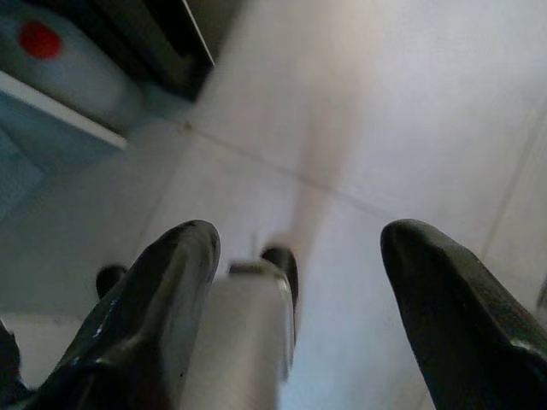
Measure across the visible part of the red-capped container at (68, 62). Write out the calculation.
Real size ~ 9.7 cm
Opposite edges: (50, 95), (84, 34)
Size in pixels = sqrt((84 - 50)**2 + (95 - 34)**2) = 70 px
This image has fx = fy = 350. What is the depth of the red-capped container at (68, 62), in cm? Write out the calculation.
Distance = focal length * real size / size in pixels = 350 * 9.7 / 70 = 48.5 cm
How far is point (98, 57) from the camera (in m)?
0.51
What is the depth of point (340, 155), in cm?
63.1
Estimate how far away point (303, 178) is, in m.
0.63
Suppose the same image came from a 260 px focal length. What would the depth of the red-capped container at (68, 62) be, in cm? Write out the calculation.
Distance = focal length * real size / size in pixels = 260 * 9.7 / 70 = 36.0 cm
